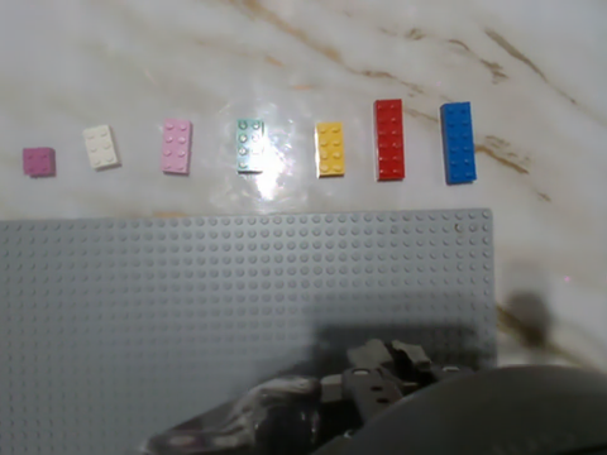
How wide must the gripper open to fit around the blue brick seen at (457, 115)? Reply in plain English.
1.8 cm or so.
How far away does the blue brick seen at (457, 115) sit from the point where this was shot? Reply in plain English.
The depth is 34.5 cm.
Determine the length of the blue brick seen at (457, 115). Reply in plain English.
About 4.8 cm.
